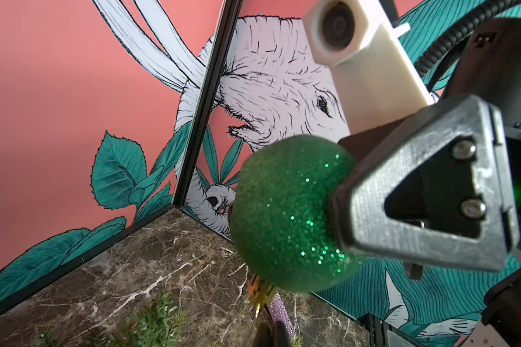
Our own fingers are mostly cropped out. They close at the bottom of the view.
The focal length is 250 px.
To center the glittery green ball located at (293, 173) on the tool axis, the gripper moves 0.007 m to the right and 0.059 m up.
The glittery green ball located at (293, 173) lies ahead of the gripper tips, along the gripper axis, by 0.009 m.
